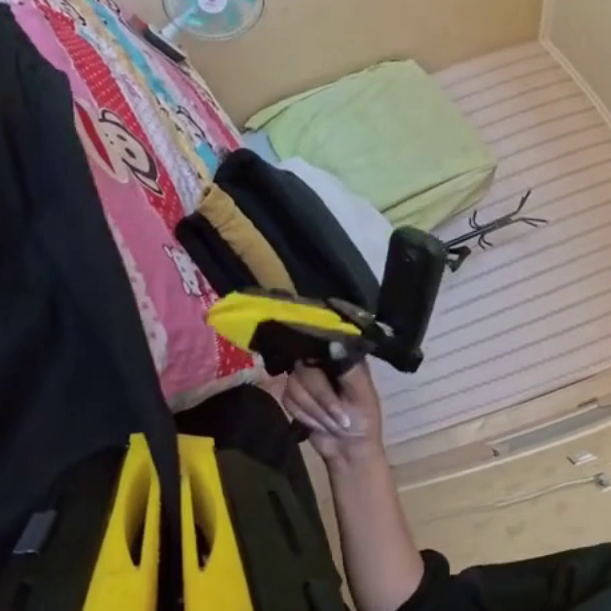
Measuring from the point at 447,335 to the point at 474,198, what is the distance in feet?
3.533

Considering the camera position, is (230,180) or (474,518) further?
(474,518)

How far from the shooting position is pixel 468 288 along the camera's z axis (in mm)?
3045

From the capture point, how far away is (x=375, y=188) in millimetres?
2706

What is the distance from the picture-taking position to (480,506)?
1.520m

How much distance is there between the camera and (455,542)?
1287 millimetres

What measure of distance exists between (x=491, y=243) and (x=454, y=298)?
1.730ft

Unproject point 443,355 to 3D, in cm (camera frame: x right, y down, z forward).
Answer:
(113.5, 33.8, 309.8)

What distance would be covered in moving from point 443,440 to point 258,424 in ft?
9.219

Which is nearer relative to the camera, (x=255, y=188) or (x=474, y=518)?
(x=255, y=188)

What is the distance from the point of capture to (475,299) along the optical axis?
3033 mm

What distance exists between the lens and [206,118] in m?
1.422

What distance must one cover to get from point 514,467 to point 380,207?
173.9 centimetres

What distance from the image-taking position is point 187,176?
90.8cm

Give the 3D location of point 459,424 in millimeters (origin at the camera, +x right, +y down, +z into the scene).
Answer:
(1335, 881, 3044)

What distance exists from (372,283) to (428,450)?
8.187 feet

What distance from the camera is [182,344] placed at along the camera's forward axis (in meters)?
0.511

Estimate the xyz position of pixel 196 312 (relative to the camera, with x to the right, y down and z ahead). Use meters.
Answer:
(-0.163, 0.008, 0.570)

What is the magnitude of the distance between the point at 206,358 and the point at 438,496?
1743mm

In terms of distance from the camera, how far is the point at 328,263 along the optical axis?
76.6cm
